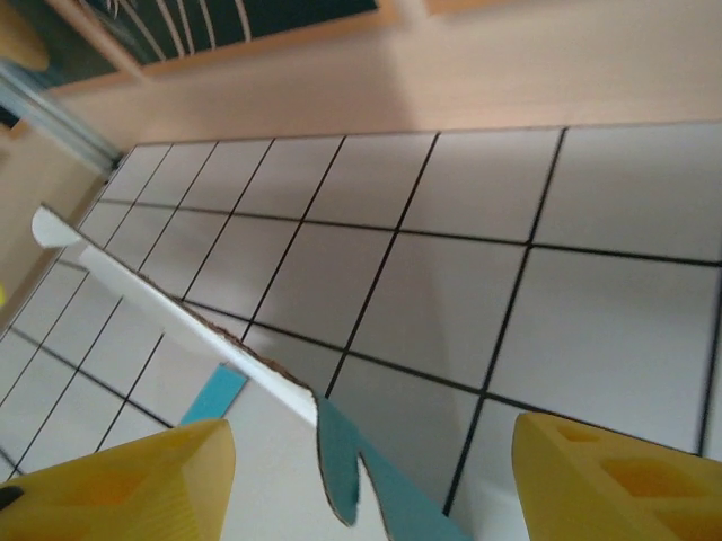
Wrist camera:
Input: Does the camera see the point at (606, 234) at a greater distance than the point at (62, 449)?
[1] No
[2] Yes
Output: 1
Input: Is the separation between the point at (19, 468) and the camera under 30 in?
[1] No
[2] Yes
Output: 2
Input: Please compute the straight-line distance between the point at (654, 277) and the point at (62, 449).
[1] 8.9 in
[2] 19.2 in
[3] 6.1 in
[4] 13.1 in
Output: 2
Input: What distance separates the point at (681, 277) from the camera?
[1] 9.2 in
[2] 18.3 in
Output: 1
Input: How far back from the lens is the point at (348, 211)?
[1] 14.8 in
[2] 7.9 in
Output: 1
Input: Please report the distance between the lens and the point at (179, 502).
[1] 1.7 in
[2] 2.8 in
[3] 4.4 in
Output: 2
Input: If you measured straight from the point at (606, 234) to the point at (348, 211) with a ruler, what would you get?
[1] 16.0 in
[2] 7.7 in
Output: 2
